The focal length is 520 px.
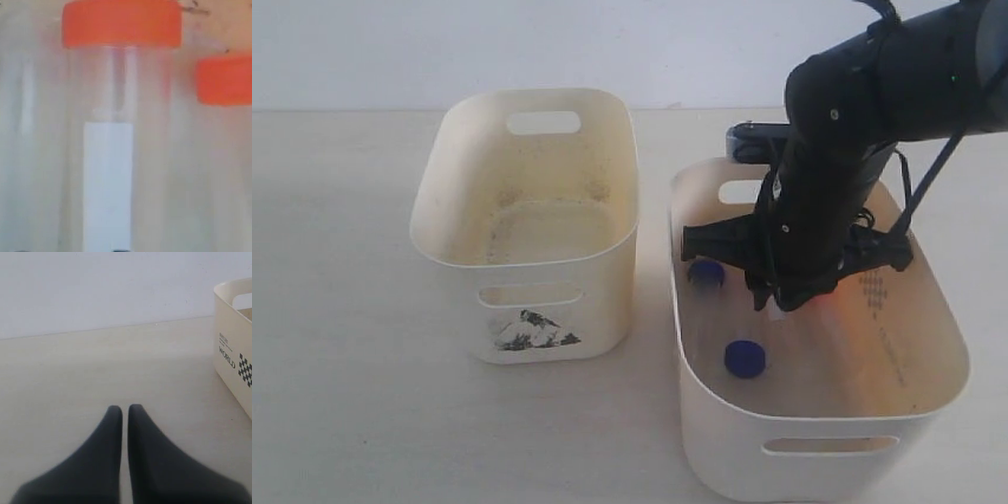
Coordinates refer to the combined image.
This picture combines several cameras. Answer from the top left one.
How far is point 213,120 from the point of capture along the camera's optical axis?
6.75 inches

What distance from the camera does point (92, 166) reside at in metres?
0.167

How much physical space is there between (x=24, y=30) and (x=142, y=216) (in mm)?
71

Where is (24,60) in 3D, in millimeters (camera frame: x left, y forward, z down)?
(33, 165, -21)

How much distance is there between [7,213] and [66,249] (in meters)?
0.023

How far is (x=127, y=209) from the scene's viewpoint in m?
0.169

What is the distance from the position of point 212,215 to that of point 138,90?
4.8 cm

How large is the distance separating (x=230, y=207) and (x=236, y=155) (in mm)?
17

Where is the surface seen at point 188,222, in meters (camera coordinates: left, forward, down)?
(-0.021, 0.173, 0.032)

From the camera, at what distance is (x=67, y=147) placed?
16.7 cm

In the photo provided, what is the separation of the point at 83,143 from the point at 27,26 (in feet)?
0.134

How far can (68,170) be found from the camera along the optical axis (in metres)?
0.168

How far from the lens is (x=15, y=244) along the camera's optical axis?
16.9 centimetres

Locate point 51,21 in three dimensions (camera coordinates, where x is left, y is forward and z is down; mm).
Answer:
(23, 163, -33)

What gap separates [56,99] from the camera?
0.545 ft

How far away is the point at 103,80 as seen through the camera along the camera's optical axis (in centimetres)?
16.4

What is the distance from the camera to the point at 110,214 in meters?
0.168

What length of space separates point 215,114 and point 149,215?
0.039 metres
